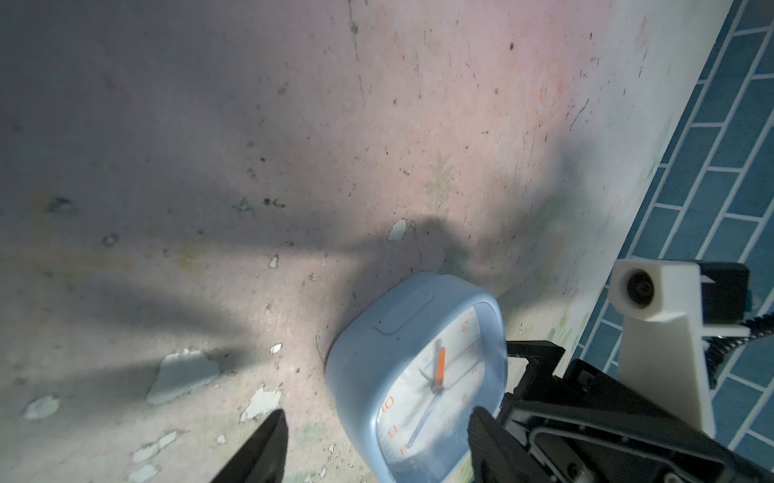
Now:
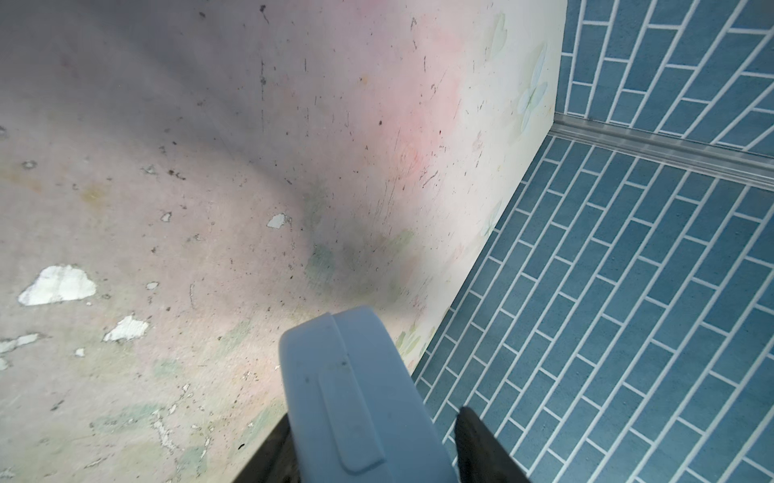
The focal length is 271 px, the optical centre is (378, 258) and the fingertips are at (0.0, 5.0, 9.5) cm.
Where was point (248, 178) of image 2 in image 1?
[356, 182]
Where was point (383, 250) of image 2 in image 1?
[525, 232]
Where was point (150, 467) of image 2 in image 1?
out of view
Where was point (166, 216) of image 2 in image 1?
[273, 260]
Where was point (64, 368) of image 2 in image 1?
[210, 459]
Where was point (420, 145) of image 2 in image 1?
[565, 66]
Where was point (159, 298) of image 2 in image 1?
[286, 361]
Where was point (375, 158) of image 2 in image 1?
[508, 104]
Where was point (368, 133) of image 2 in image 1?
[496, 67]
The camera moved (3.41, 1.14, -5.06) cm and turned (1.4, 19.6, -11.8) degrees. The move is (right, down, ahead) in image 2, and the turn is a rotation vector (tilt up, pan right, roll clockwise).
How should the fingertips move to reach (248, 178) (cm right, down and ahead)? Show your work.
Match in image 1: (356, 182)
Lens distortion: small
Corrected for the turn = (356, 182) rotated by (-1.4, -19.6, 11.8) degrees = (275, 170)
Shift in x = 275 - 248 = 27 px
Pixels from centre = 275 - 378 = -103 px
Depth = (focal length * move right - pixels from centre * move ahead) / shift = (271 * 3.41 - (-103) * (-5.06)) / 27 = (924.11 - 521.18) / 27 = 402.93 / 27 = 14.9 cm
Right of the camera: about -7.2 cm
Down from the camera: about -4.2 cm
Offset = (right, down, depth) - fingertips = (-7.2, -4.2, 14.9) - (0.0, 5.0, 9.5) = (-7.2, -9.2, 5.4) cm
Is that point where the fingertips would close? no
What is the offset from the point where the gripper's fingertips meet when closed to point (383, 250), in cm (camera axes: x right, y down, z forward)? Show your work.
Match in image 1: (525, 232)
Lens distortion: small
Corrected for the turn = (525, 232) rotated by (-1.4, -19.6, 11.8) degrees = (422, 259)
Shift in x = 422 - 383 = 39 px
Pixels from centre = 422 - 378 = 44 px
Depth = (focal length * move right - pixels from centre * move ahead) / shift = (271 * 3.41 - 44 * (-5.06)) / 39 = (924.11 - (-222.64)) / 39 = 1146.75 / 39 = 29.4 cm
Right of the camera = (x - centre x) * depth / focal length = (383 - 378) * 29.4 / 271 = 0.5 cm
Down from the camera = (y - centre y) * depth / focal length = (250 - 258) * 29.4 / 271 = -0.9 cm
Offset = (right, down, depth) - fingertips = (0.5, -0.9, 29.4) - (0.0, 5.0, 9.5) = (0.5, -5.9, 19.9) cm
Is that point where the fingertips would close? no
